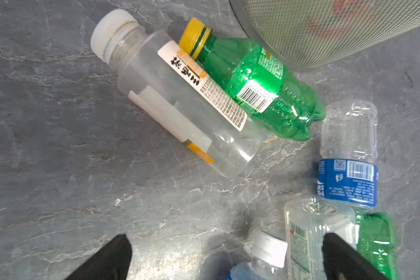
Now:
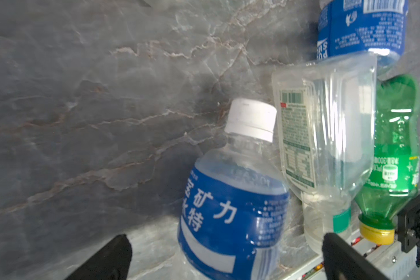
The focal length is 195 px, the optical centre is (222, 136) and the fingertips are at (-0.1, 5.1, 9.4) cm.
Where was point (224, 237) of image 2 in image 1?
out of view
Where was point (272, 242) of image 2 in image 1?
out of view
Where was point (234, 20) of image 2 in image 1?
[261, 166]
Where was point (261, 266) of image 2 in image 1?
out of view
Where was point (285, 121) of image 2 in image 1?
[293, 244]
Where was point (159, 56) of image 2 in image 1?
[214, 192]
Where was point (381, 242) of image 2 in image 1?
out of view
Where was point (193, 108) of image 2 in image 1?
[230, 226]
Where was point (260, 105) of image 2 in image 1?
[277, 241]
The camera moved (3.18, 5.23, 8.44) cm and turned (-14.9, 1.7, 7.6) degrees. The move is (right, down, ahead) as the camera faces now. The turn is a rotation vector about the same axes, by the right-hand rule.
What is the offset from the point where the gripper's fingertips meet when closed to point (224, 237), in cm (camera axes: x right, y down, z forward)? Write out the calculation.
Same point in image 1: out of view, so can't triangulate
Depth ≈ 9.6 cm
Right of the camera ≈ 0.1 cm
Down from the camera ≈ 4.7 cm
Offset = (right, down, depth) − fingertips = (0.1, 4.7, 9.6) − (-0.1, 5.1, 9.4) = (0.2, -0.4, 0.2) cm
If I closed now, would that point be between the fingertips? yes
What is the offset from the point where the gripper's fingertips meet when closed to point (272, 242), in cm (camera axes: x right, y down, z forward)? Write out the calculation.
Same point in image 1: out of view, so can't triangulate
Depth ≈ 10.4 cm
Right of the camera ≈ 2.7 cm
Down from the camera ≈ 5.3 cm
Offset = (right, down, depth) − fingertips = (2.7, 5.3, 10.4) − (-0.1, 5.1, 9.4) = (2.8, 0.2, 1.0) cm
If I closed now, would that point be between the fingertips? maybe
